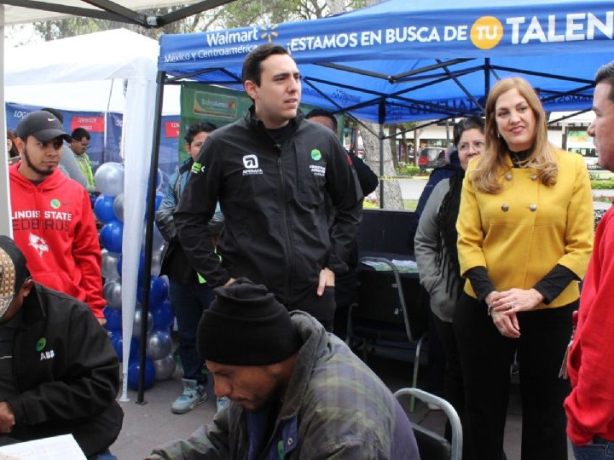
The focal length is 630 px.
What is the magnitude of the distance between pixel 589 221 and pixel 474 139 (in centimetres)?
105

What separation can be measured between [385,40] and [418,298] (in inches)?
68.3

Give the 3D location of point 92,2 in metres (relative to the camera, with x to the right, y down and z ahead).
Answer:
(-0.89, -0.94, 2.64)

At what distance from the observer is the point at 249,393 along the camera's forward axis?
1.47 meters

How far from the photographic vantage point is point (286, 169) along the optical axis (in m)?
2.88

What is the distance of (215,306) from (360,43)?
2610 millimetres

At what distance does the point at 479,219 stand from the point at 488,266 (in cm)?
20

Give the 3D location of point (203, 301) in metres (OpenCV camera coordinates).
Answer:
(-0.73, 0.51, 4.47)

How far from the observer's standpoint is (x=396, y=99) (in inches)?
291

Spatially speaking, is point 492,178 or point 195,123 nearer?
point 492,178

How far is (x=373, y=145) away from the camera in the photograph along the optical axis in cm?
1230

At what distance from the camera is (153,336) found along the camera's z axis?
499 cm

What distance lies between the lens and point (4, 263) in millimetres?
2036

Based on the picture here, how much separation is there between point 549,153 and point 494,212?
344 mm

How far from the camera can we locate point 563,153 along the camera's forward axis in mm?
2688

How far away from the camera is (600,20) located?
3.09 m

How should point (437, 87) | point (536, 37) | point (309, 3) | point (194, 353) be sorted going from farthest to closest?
point (309, 3) → point (437, 87) → point (194, 353) → point (536, 37)

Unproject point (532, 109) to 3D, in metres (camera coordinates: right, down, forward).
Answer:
(0.94, -0.50, 2.61)

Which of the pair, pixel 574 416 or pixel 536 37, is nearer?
pixel 574 416

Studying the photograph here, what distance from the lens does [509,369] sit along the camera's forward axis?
2.69 metres

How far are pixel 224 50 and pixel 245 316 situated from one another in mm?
3029

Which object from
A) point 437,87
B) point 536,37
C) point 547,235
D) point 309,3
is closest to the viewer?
point 547,235

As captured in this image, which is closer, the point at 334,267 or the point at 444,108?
the point at 334,267
